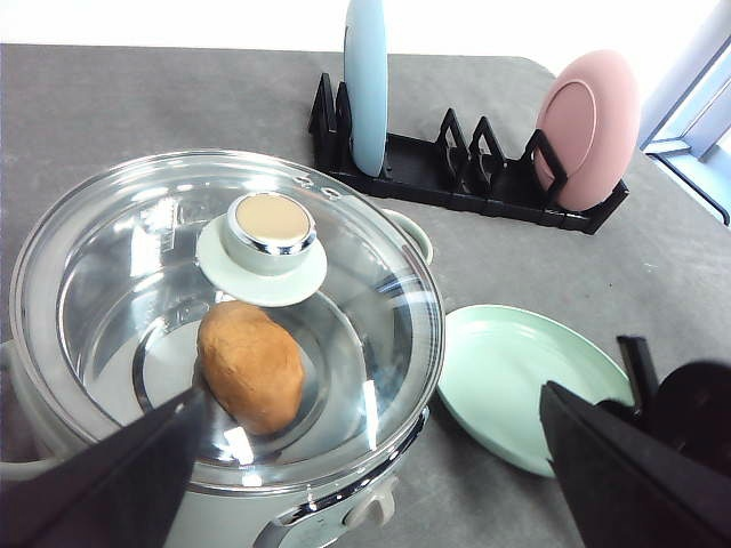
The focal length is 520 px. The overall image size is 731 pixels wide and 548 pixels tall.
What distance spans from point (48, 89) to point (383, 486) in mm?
568

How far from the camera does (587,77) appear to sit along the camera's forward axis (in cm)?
61.8

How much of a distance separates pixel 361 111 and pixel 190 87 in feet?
0.874

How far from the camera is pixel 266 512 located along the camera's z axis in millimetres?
244

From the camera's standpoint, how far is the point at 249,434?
0.338 meters

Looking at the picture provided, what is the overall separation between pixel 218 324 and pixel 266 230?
9.7cm

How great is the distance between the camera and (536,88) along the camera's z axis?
104.2 cm

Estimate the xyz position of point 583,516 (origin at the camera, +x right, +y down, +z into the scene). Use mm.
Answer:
(41, 49, 106)

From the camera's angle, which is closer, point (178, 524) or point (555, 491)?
point (178, 524)

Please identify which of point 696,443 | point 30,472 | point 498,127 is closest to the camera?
point 30,472

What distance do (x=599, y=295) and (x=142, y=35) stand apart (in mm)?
678

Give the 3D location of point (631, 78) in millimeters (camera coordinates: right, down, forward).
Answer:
(280, -218, 582)

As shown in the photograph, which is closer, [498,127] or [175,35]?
[175,35]

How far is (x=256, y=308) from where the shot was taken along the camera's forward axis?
0.347 meters

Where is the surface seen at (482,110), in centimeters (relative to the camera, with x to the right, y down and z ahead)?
(17.7, -28.2, 89.9)

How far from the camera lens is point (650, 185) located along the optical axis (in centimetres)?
91.4

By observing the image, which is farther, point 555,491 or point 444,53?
point 444,53

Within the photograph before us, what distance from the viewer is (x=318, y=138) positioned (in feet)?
2.033

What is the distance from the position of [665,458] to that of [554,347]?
1.625 feet

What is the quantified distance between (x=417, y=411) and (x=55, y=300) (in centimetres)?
20.6

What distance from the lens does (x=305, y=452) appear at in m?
0.352

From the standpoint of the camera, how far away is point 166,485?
0.104 meters

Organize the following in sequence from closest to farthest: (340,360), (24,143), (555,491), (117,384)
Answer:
(117,384), (340,360), (555,491), (24,143)
